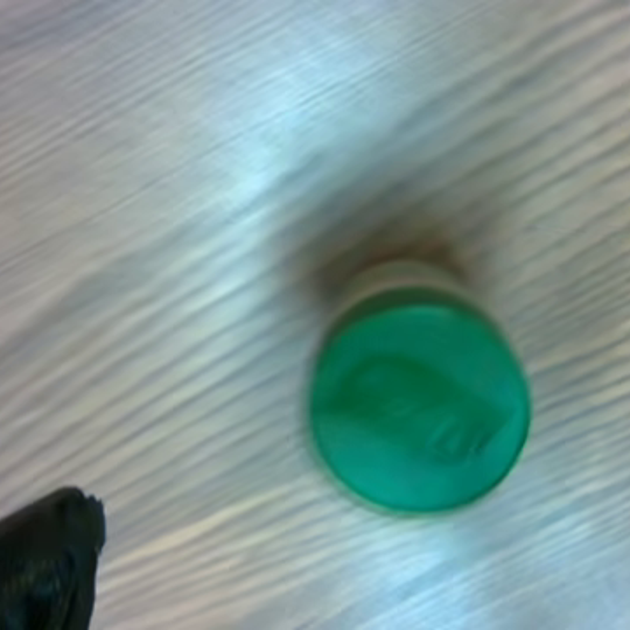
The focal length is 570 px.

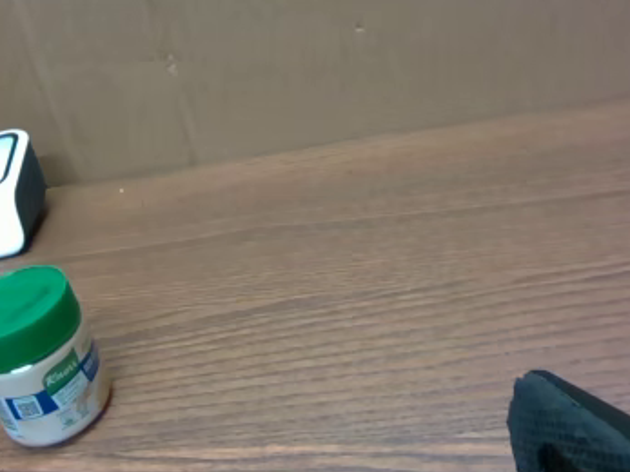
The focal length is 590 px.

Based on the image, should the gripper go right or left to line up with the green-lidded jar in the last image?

left

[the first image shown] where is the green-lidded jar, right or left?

right

